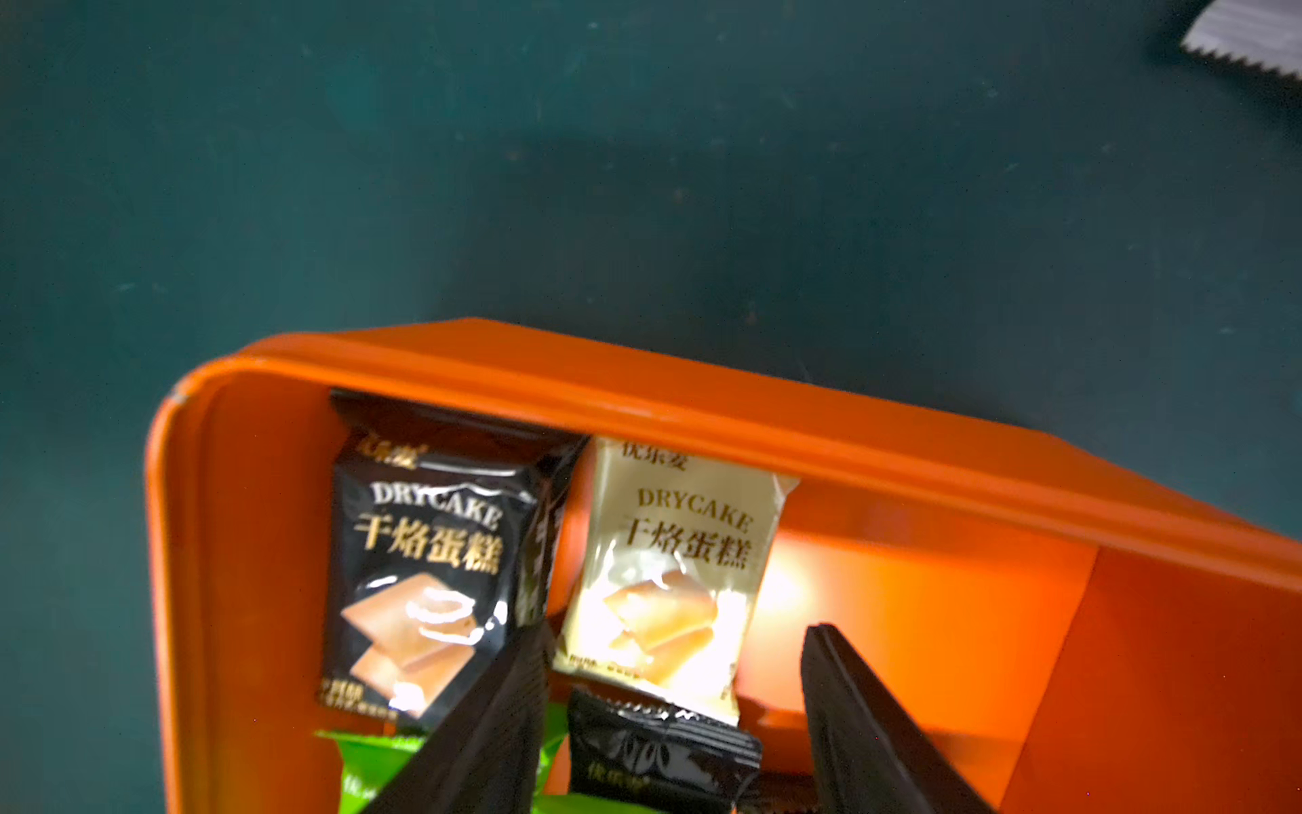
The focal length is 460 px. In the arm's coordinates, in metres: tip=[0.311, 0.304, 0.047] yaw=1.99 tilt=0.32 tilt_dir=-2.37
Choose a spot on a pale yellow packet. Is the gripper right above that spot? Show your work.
Pale yellow packet: pixel (675, 562)
Spot straight below the gripper: (666, 612)
Offset right in the image: about 0.002 m
Offset up in the image: about 0.012 m
Image right, in the arm's axes = (cos(yaw), sin(yaw)) = (cos(1.99), sin(1.99)) = (-0.407, 0.913)
Image up, in the arm's axes = (-sin(yaw), cos(yaw)) = (-0.913, -0.407)
Move = offset right * image right + offset up * image up = 0.002 * (-0.407, 0.913) + 0.012 * (-0.913, -0.407) = (-0.012, -0.003) m
Goal = tip + move = (0.311, 0.304) + (-0.012, -0.003) = (0.299, 0.301) m
Length of the move = sqrt((-0.012)^2 + (-0.003)^2) = 0.012 m
Lined up (within 0.02 m)? 0.012 < 0.02, so yes
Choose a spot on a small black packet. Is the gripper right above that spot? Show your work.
Small black packet: pixel (656, 753)
Spot straight below the gripper: (666, 612)
Offset right in the image: about -0.002 m
Offset up in the image: about -0.037 m
Image right, in the arm's axes = (cos(yaw), sin(yaw)) = (cos(1.99), sin(1.99)) = (-0.407, 0.913)
Image up, in the arm's axes = (-sin(yaw), cos(yaw)) = (-0.913, -0.407)
Move = offset right * image right + offset up * image up = -0.002 * (-0.407, 0.913) + (-0.037) * (-0.913, -0.407) = (0.035, 0.013) m
Goal = tip + move = (0.311, 0.304) + (0.035, 0.013) = (0.346, 0.317) m
Length of the move = sqrt(0.035^2 + 0.013^2) = 0.037 m
Lined up (within 0.02 m)? 0.037 >= 0.02, so no
